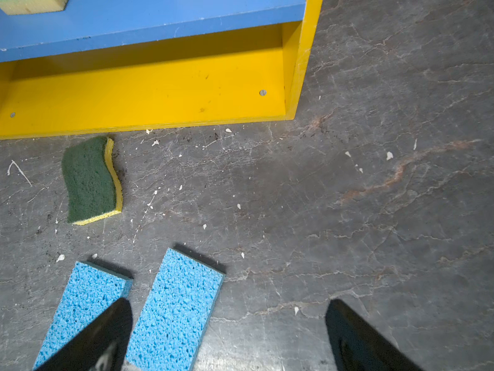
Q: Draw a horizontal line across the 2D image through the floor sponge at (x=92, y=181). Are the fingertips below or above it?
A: below
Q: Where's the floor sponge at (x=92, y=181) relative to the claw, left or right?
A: left
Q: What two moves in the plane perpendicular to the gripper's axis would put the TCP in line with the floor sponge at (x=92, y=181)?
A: 194 mm left; 34 mm down
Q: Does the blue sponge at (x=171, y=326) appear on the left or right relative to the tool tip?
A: left
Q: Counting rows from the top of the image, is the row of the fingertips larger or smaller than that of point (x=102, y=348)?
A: smaller
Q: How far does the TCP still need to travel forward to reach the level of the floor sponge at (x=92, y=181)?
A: ~197 mm
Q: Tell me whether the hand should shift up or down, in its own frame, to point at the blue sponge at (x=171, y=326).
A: down
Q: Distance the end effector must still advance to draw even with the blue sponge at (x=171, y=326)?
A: ~82 mm
